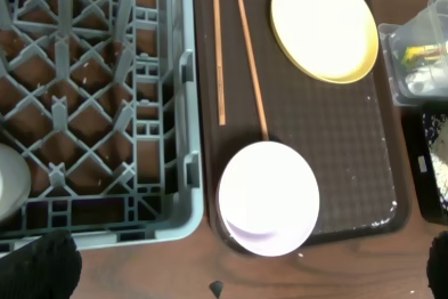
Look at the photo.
Prompt: If the robot was trying to centre the grey dish rack at pixel x=39, y=50, did its aim overshoot to the right?
Response: Yes

Prompt: If the grey dish rack at pixel x=39, y=50 were pushed to the left in the image, would it end up nearer the photo's centre?
Response: No

